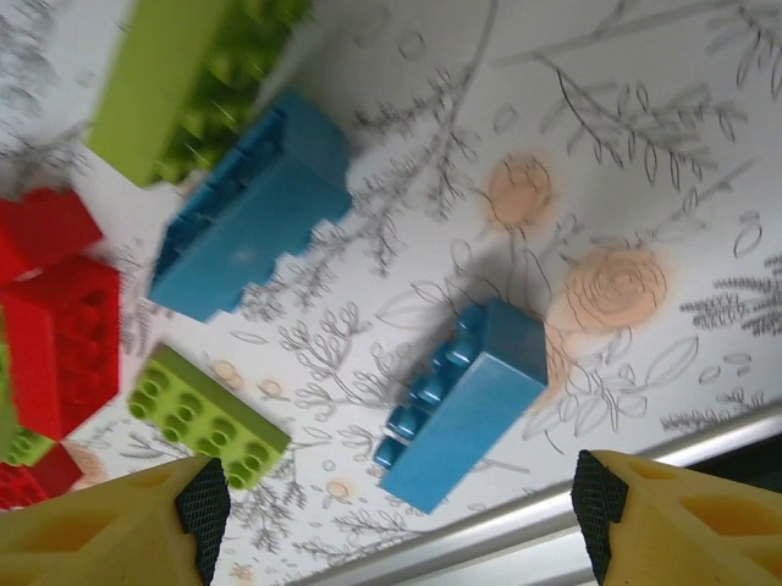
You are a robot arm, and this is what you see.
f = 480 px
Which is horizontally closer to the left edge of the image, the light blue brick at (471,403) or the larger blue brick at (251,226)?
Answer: the larger blue brick
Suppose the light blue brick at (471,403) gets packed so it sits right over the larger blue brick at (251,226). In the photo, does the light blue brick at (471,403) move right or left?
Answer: left
